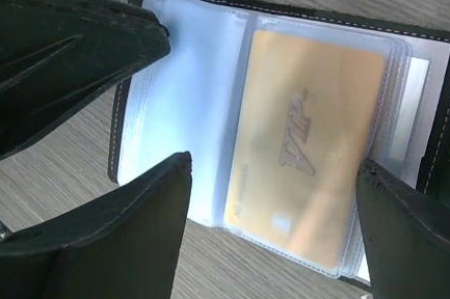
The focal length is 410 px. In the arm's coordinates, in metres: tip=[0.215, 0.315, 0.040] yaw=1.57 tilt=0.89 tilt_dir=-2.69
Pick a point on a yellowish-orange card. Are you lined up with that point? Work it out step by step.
Yellowish-orange card: pixel (303, 143)
Going straight down, the gripper lands at: (286, 161)
Gap right in the image ≈ 0.007 m
Gap up in the image ≈ 0.007 m
Image right, in the arm's axes = (cos(yaw), sin(yaw)) = (cos(1.57), sin(1.57)) = (0.001, 1.000)
Image up, in the arm's axes = (-sin(yaw), cos(yaw)) = (-1.000, 0.001)
Move = gap right · image right + gap up · image up = 0.007 · (0.001, 1.000) + 0.007 · (-1.000, 0.001) = (-0.007, 0.007) m
New position = tip + move = (0.215, 0.315) + (-0.007, 0.007) = (0.208, 0.322) m
Length of the move = √((-0.007)² + 0.007²) = 0.010 m
Lined up (within 0.02 m)? 0.010 < 0.02, so yes
